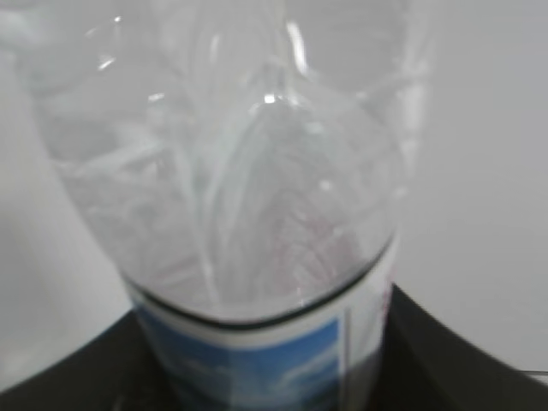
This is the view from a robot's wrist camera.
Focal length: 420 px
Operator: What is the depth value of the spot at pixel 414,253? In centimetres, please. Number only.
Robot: 31.3
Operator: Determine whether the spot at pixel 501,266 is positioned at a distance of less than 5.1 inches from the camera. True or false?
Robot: false
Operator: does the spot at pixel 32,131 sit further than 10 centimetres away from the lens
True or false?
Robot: true
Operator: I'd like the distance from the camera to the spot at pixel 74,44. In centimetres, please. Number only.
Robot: 23.9
